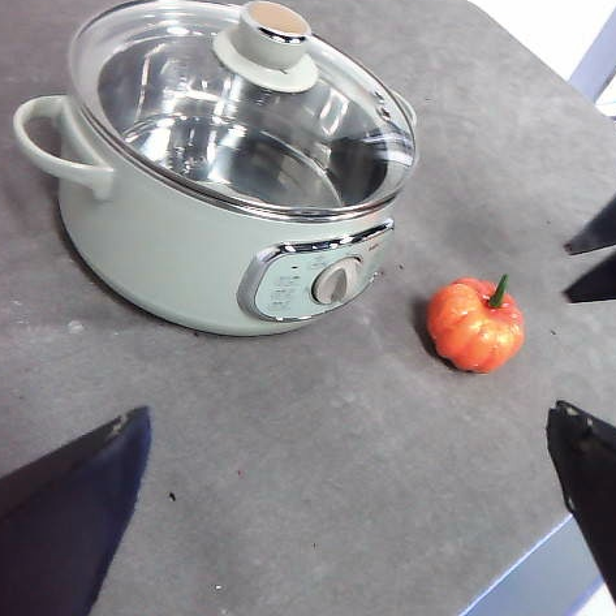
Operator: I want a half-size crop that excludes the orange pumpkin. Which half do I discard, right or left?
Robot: Right
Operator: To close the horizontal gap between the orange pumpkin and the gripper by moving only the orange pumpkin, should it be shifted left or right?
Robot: Left
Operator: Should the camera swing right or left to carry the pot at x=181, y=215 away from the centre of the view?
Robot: Right
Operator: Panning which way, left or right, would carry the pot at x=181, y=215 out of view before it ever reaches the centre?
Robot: Right
